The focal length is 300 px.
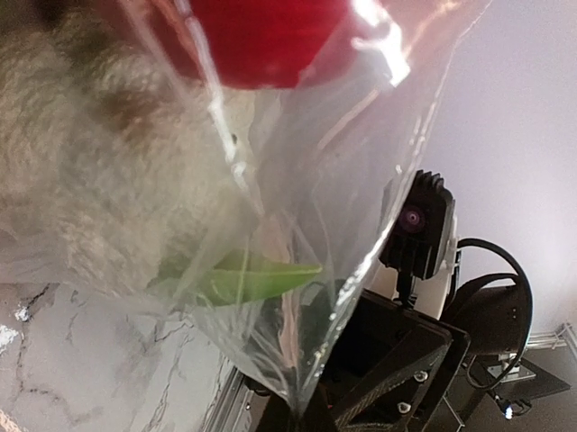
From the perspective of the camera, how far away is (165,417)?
173mm

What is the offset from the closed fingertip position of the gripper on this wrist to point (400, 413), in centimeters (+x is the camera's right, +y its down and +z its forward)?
(5.4, 4.6, 3.7)

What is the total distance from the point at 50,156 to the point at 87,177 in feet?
0.055

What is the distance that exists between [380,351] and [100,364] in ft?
0.496

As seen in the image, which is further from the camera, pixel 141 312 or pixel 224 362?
pixel 224 362

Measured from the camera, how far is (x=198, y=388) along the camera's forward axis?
224 mm

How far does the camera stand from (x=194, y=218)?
0.430 ft

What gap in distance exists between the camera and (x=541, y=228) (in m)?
0.478

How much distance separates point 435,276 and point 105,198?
0.167 metres

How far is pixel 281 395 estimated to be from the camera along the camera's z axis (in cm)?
7.3

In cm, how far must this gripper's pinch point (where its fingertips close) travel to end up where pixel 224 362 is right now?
21.4

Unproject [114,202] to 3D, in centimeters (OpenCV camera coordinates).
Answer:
(-7.1, -0.8, 10.6)

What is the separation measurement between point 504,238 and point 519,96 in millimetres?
276

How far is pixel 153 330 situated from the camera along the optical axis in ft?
0.561

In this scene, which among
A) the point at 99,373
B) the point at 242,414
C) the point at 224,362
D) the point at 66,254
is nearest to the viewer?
the point at 66,254

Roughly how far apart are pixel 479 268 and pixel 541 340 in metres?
0.339

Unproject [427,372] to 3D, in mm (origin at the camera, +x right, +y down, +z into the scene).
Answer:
(66, 75, 129)

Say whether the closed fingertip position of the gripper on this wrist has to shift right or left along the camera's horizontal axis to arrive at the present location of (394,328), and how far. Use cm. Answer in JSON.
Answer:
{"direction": "right", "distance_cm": 5.3}

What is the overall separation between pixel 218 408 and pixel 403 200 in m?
0.260

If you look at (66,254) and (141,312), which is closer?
(66,254)

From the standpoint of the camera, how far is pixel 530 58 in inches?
14.15

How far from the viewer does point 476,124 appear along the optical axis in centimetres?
43.6

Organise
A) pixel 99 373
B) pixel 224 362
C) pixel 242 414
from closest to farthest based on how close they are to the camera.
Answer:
1. pixel 99 373
2. pixel 224 362
3. pixel 242 414

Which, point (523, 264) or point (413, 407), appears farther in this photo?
point (523, 264)

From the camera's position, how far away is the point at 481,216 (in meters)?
0.502

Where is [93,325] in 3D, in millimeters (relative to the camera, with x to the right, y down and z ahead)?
(-99, 51, 122)

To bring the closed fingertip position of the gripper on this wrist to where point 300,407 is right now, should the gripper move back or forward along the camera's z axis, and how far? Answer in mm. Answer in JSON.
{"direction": "back", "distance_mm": 22}
